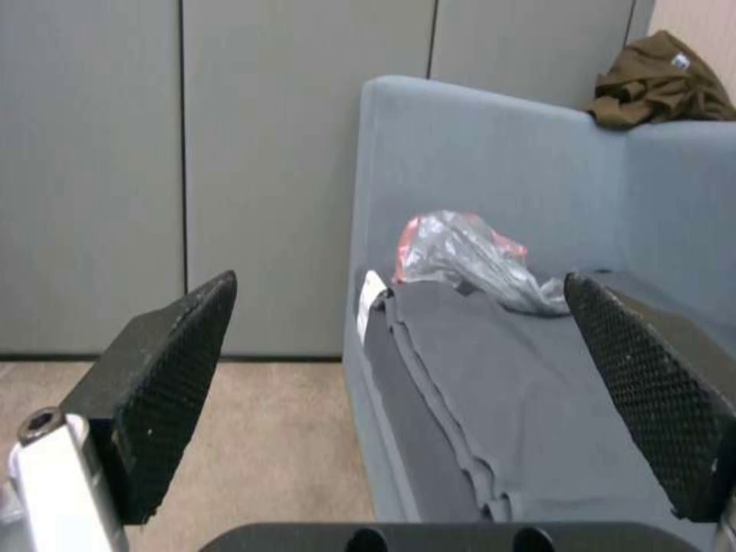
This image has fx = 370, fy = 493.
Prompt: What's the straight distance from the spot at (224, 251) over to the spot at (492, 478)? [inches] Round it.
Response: Roughly 34 inches in a straight line.

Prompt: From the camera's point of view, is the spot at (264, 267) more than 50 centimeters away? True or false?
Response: True.

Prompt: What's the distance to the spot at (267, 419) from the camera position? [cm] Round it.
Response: Its depth is about 88 centimeters.

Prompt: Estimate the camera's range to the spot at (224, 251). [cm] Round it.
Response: It's 99 centimeters away.

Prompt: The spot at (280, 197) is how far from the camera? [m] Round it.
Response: Around 0.98 meters.

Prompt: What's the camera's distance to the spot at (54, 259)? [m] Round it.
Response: Around 0.91 meters.

